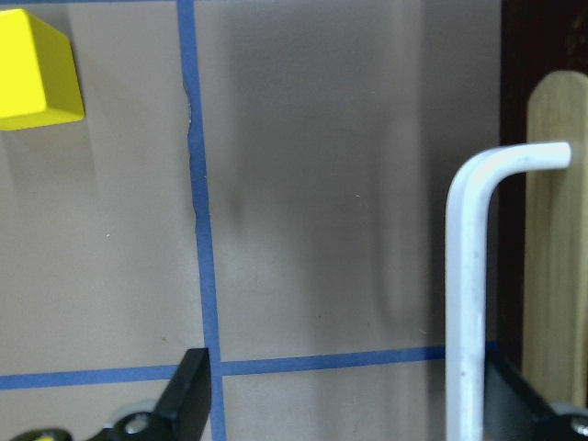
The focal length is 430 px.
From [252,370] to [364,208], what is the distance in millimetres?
134

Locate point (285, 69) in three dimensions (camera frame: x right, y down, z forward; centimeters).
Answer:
(-0.7, -9.5, 26.5)

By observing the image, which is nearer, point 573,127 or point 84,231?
point 573,127

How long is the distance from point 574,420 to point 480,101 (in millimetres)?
222

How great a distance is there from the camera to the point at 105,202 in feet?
0.879

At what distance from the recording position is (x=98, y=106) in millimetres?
260

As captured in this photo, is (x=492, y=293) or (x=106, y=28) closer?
(x=106, y=28)

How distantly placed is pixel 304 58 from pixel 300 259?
0.419ft

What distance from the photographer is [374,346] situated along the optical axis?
0.294 m

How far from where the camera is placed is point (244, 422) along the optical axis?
0.295m

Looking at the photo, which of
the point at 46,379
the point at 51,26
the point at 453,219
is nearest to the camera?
the point at 453,219

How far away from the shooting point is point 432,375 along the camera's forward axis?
0.300 m

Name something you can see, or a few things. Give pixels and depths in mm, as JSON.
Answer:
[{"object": "white bent handle", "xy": [466, 275], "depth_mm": 153}]

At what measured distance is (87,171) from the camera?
26.5cm

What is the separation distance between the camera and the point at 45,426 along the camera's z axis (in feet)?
0.932

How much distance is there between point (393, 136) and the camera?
275 mm

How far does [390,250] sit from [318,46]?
0.139 metres

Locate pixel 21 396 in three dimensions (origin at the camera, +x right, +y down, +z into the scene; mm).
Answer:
(-182, 115, 280)
